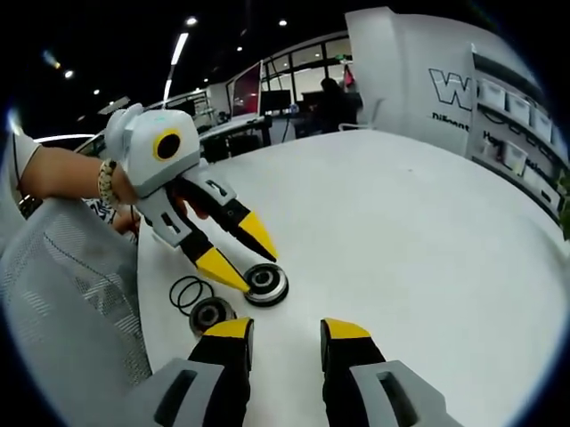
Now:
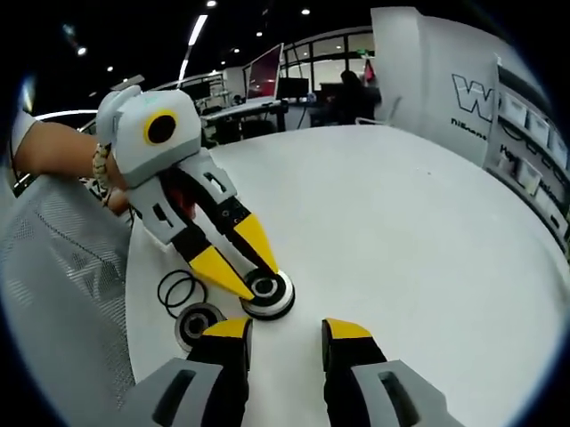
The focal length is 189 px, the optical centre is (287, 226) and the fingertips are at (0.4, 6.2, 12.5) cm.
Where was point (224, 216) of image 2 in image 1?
[230, 215]
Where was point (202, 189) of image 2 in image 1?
[206, 195]
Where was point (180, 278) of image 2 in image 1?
[189, 283]
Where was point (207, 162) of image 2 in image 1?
[206, 172]
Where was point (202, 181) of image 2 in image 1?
[205, 188]
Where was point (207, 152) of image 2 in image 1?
[205, 163]
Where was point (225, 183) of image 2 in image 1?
[226, 188]
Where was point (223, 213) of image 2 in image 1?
[229, 213]
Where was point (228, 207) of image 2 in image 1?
[231, 208]
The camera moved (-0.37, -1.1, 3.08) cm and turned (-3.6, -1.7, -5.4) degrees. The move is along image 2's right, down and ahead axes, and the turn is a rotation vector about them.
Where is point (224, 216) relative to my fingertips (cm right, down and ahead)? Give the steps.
Match in image 1: (230, 215)
Lens distortion: too large to triangulate
Depth by eye ≈ 13.4 cm
Right of the camera ≈ -4.6 cm
Down from the camera ≈ -0.8 cm
From the fingertips = (right, down, depth) - fingertips = (-4.6, -0.8, 13.4) - (0.4, 6.2, 12.5) = (-5.0, -7.0, 0.9) cm
Between the fingers? no
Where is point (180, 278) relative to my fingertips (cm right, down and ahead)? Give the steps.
Match in image 1: (189, 283)
Lens distortion: too large to triangulate
Depth by eye ≈ 16.0 cm
Right of the camera ≈ -10.6 cm
Down from the camera ≈ 5.1 cm
From the fingertips = (right, down, depth) - fingertips = (-10.6, 5.1, 16.0) - (0.4, 6.2, 12.5) = (-11.0, -1.1, 3.5) cm
Between the fingers? no
